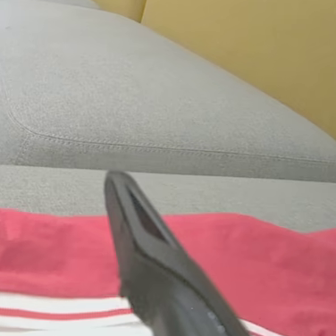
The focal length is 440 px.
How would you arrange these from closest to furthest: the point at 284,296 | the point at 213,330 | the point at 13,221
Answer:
the point at 213,330, the point at 13,221, the point at 284,296

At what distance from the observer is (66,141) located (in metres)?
0.54

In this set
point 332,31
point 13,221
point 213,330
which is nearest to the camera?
point 213,330

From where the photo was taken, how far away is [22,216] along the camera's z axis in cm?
21.6

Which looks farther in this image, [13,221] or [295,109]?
[295,109]

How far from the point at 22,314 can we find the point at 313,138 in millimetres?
661

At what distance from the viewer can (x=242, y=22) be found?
112.5 cm

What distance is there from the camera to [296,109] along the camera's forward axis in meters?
0.95

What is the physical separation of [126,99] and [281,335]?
46.6 cm

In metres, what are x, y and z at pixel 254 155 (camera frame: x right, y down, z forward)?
(0.110, -0.017, 0.665)

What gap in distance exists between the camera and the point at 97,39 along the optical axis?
0.95 metres

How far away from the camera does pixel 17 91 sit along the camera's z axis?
2.014 ft

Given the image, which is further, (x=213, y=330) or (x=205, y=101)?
(x=205, y=101)

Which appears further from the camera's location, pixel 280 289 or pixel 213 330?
pixel 280 289

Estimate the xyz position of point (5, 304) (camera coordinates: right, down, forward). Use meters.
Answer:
(-0.071, 0.063, 0.189)

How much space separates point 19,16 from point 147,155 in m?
0.70

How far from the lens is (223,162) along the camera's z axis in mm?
639

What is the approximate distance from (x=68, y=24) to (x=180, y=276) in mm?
1082

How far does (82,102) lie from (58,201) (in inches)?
12.24

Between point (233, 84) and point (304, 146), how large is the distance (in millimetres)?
241

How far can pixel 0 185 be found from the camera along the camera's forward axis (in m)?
0.33

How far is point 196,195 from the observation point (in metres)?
0.41

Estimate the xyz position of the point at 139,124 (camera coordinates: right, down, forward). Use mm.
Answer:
(-37, -58, 609)
